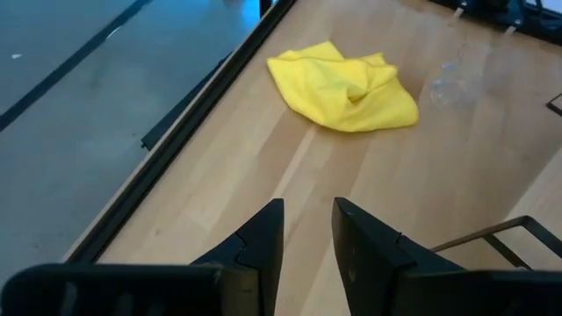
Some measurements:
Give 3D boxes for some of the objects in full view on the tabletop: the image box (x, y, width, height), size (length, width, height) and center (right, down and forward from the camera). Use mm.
1. yellow cloth: [267, 41, 152, 91], [202, 193, 58], [96, -128, 455] mm

